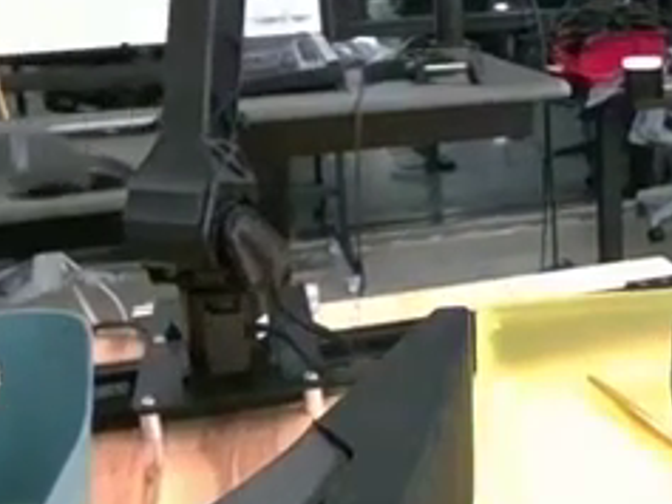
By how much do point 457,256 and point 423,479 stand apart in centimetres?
348.4

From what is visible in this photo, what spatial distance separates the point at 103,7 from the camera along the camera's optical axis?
2.723 metres

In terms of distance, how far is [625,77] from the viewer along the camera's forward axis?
2379 millimetres

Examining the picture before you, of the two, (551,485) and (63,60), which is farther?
(63,60)

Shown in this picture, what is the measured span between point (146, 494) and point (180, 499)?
0.024m

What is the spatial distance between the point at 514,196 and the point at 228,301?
331.3cm

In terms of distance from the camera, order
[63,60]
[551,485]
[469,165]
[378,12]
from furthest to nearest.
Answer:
[469,165] → [378,12] → [63,60] → [551,485]

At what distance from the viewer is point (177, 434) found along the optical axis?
0.642 meters

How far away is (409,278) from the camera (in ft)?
10.983

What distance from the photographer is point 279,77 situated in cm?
116.0

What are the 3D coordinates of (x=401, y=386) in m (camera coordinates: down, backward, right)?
(0.012, -0.083, 0.006)

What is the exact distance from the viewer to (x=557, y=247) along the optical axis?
11.161 feet

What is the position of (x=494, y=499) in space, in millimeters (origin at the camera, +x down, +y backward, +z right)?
(141, -522, 92)

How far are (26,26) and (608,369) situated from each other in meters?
2.447

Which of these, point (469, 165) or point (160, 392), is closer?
point (160, 392)

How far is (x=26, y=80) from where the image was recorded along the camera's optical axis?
2893 mm

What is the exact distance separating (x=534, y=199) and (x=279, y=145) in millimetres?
2908

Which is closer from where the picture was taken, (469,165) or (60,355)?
(60,355)

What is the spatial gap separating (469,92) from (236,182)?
524 millimetres

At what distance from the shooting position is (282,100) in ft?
3.709

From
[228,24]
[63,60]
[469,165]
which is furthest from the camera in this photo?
[469,165]

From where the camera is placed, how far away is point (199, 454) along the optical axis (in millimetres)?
615

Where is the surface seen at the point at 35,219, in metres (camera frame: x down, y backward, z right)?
(-0.037, -1.031, -0.306)
